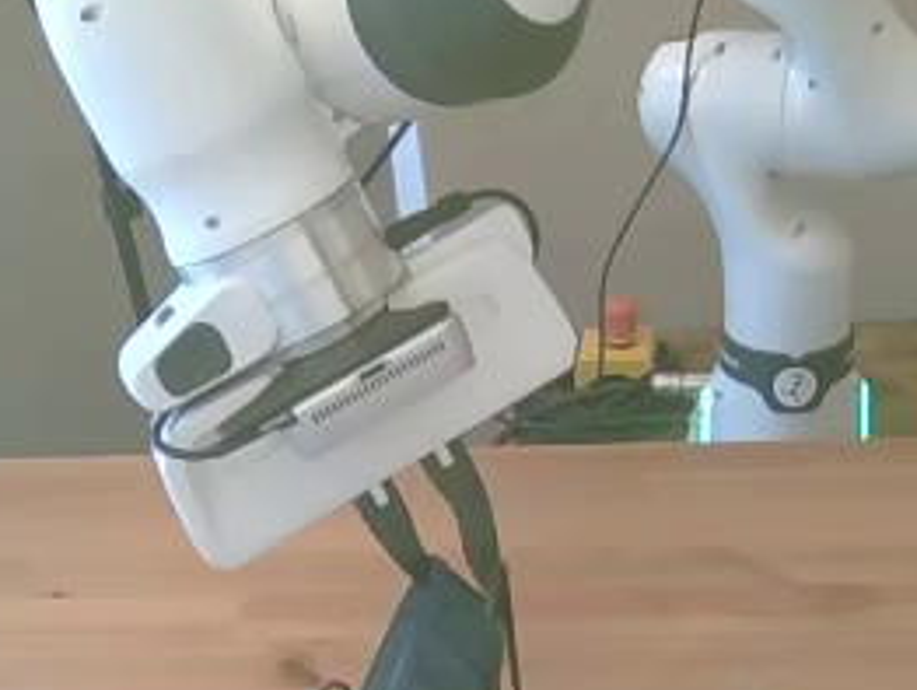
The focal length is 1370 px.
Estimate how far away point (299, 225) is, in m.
0.558
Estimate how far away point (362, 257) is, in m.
0.579
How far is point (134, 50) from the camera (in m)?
0.518
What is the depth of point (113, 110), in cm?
53.2
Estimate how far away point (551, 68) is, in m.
0.553
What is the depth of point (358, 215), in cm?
58.1
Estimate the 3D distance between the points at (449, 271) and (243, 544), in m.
0.153
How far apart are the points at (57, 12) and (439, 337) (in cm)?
20.0
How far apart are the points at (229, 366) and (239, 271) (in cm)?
4.0
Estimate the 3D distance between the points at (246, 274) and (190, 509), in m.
0.107
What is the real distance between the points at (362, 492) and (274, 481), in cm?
4.3
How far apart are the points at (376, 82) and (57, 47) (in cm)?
12.2
